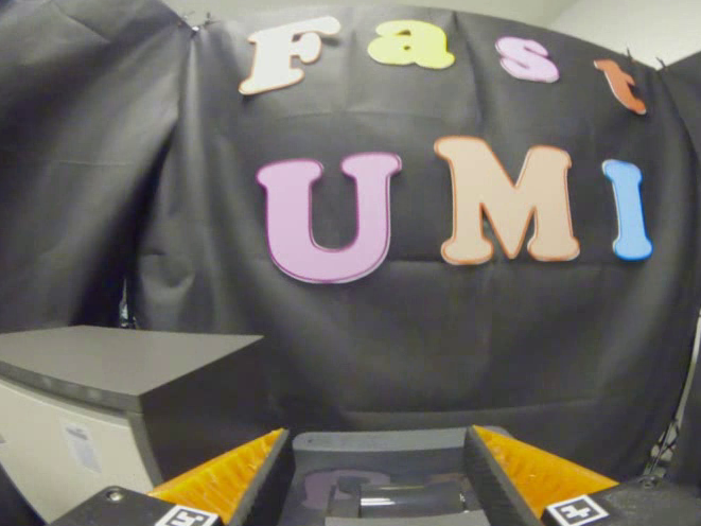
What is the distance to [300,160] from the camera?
2.008 ft

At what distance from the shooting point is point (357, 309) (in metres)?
0.586

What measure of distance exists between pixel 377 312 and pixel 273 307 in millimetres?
182

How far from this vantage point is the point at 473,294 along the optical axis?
57.9 cm

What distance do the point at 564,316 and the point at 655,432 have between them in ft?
1.744

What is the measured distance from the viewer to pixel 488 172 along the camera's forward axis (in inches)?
23.38

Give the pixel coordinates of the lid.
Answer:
[389,502]

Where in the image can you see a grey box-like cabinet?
(103, 374)

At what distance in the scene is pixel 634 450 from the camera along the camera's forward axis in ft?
1.715

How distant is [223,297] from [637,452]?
1072 mm

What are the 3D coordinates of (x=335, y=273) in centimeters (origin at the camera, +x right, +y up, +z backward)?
(-2.5, -1.9, -59.0)

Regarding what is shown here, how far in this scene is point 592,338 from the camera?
55.9 centimetres

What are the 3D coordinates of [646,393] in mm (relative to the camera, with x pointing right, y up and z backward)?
(691, -338, -537)

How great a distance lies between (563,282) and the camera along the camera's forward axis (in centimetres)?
57.2

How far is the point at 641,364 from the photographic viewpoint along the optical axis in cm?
54.0

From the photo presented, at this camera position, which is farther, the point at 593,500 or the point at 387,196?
the point at 387,196

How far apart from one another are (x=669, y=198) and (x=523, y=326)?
57.1 centimetres
